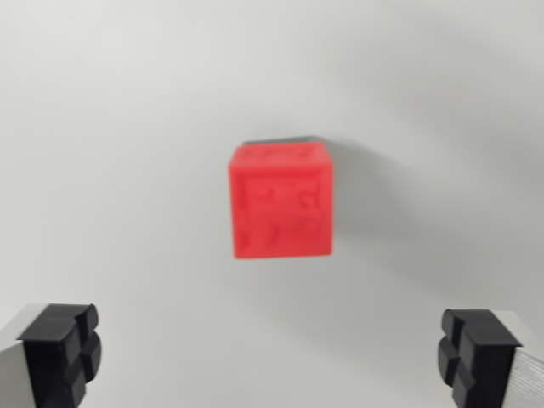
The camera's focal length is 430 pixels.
depth at the surface at 274,186:
22 cm
depth at the surface at 42,50:
30 cm
Euclidean distance the surface at 42,50 to the surface at 146,257:
17 cm
camera-to-surface at 316,284 distance:
35 cm
farther item, the surface at 257,33 vs the surface at 478,292:
The surface at 478,292
depth reading for the surface at 146,257:
35 cm
the surface at 478,292 to the surface at 397,200 straight line:
11 cm
